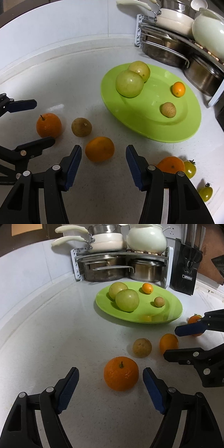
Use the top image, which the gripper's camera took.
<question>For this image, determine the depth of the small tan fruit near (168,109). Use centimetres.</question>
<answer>16 cm</answer>
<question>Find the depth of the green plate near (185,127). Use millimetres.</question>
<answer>148 mm</answer>
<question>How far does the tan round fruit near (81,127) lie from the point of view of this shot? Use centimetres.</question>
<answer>13 cm</answer>
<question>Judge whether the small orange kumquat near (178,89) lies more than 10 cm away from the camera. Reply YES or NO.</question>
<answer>YES</answer>
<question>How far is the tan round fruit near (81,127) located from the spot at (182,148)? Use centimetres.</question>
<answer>16 cm</answer>
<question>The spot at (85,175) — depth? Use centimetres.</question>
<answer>11 cm</answer>
